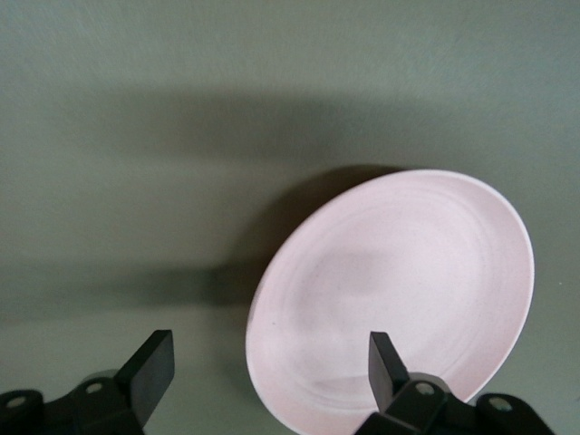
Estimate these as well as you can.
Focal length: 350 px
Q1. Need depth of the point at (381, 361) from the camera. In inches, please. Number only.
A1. 5.0

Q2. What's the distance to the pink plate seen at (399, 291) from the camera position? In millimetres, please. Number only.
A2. 251

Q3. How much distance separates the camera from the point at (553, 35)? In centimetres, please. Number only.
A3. 21.7

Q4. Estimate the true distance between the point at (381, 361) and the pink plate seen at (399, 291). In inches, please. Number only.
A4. 5.2

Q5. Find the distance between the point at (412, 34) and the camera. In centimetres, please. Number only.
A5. 19.2

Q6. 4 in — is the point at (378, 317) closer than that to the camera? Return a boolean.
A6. false

